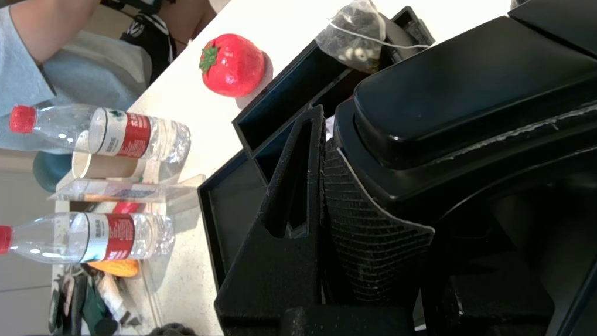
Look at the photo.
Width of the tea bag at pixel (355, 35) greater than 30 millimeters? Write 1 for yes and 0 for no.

1

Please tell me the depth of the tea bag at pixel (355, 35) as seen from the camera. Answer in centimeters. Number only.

26.3

